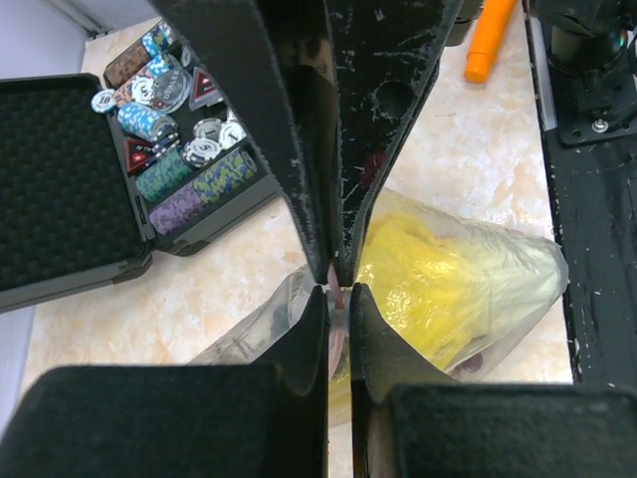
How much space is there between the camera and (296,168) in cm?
10.2

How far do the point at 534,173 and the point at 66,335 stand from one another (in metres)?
0.64

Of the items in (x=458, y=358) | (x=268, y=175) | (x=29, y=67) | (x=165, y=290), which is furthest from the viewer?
(x=29, y=67)

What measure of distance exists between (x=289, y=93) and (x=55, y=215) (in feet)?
1.82

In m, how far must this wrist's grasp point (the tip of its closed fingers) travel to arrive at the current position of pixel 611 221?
0.34

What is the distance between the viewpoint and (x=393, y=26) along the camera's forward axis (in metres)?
0.07

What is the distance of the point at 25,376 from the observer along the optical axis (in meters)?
0.64

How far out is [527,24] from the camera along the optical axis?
0.45 meters

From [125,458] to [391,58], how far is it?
0.223 feet

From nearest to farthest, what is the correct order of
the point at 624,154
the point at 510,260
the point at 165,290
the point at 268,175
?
the point at 510,260
the point at 624,154
the point at 268,175
the point at 165,290

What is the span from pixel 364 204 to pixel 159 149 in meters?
0.48

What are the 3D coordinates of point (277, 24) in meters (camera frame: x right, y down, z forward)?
(-0.007, -0.036, 0.073)

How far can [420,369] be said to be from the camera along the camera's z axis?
7.8 cm

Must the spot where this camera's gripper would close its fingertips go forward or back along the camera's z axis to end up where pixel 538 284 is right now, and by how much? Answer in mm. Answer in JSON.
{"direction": "forward", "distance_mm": 150}

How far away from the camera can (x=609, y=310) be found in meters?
0.35

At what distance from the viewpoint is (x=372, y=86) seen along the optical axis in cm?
8.0

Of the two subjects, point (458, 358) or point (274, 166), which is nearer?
point (274, 166)

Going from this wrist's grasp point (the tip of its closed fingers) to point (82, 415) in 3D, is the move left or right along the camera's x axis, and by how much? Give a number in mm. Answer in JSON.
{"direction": "left", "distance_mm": 27}

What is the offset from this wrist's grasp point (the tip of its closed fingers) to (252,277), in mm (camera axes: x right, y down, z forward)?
(-87, 26, 367)

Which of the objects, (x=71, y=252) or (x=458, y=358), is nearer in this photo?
(x=458, y=358)

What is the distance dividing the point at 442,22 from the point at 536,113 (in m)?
0.42

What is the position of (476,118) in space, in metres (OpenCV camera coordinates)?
(0.169, -0.129, 0.449)

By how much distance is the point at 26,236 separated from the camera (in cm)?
51.9

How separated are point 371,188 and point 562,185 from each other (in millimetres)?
364

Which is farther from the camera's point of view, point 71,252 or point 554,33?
point 71,252

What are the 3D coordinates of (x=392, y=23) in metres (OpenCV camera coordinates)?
(0.012, -0.034, 0.066)

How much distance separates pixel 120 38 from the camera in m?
0.76
